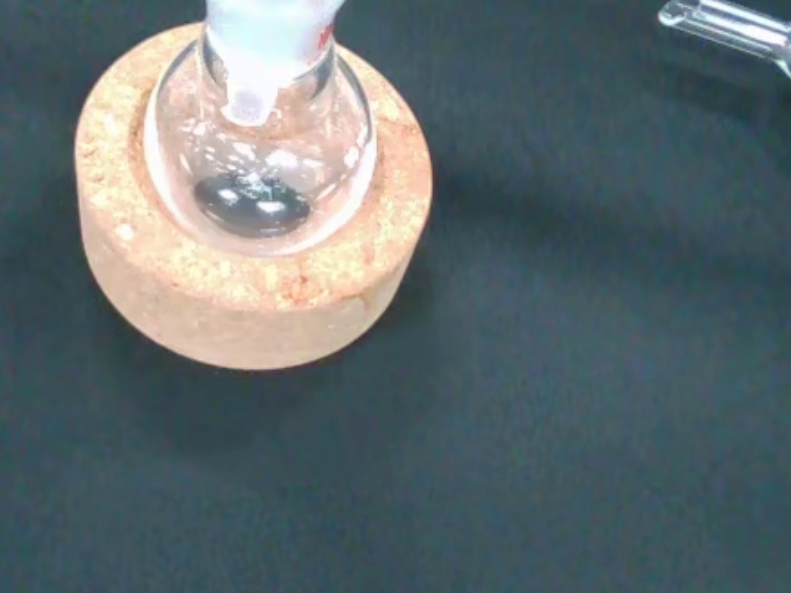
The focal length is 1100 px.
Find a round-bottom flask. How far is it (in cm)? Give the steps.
Position in the image: (260, 175)
Opposite edges: (175, 61), (370, 112)
Apparent size = sqrt((370 - 175)^2 + (112 - 61)^2) = 202 px
Physical size ≈ 4.2 cm
Depth = focal length * physical size / apparent size = 1100 * 4.2 / 202 = 22.9 cm
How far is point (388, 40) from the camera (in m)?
0.307
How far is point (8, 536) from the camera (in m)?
0.222
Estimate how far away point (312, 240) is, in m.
0.234
